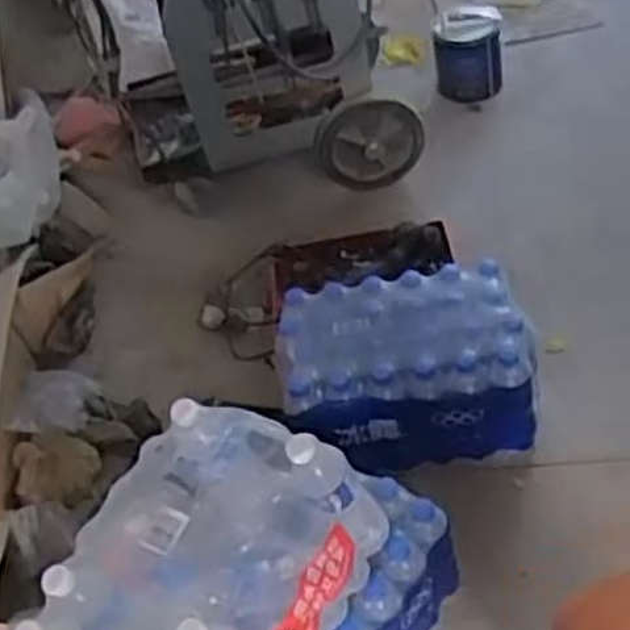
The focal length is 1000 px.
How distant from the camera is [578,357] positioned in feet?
5.727

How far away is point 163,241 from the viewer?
81.66 inches

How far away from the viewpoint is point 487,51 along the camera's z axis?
206.5cm

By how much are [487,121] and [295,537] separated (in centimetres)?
114.1

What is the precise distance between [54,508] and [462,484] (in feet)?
2.046

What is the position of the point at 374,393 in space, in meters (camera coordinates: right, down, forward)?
(0.086, 0.115, 1.445)

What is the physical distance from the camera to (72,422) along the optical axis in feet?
5.552

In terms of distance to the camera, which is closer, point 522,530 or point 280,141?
point 522,530

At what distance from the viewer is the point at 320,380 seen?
1466mm

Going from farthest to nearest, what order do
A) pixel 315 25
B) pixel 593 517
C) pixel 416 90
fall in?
1. pixel 416 90
2. pixel 315 25
3. pixel 593 517

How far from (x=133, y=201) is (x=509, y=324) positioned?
3.165 feet

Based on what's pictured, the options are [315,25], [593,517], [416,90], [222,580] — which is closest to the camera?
[222,580]

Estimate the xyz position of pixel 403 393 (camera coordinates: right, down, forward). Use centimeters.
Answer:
(12.9, 11.5, 144.4)

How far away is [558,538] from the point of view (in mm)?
1471

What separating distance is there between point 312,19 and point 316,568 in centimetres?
105.1

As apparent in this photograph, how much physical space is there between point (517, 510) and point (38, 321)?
90.8 cm

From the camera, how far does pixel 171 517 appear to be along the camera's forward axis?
107.9 centimetres

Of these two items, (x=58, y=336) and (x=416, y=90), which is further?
(x=416, y=90)

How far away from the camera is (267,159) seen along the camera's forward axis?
1.940 meters

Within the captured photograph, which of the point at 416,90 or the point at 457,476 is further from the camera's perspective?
the point at 416,90

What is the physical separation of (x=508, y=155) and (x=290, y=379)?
787 mm

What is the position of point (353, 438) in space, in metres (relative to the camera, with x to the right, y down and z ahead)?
(0.058, 0.185, 1.489)

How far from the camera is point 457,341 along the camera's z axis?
4.775ft
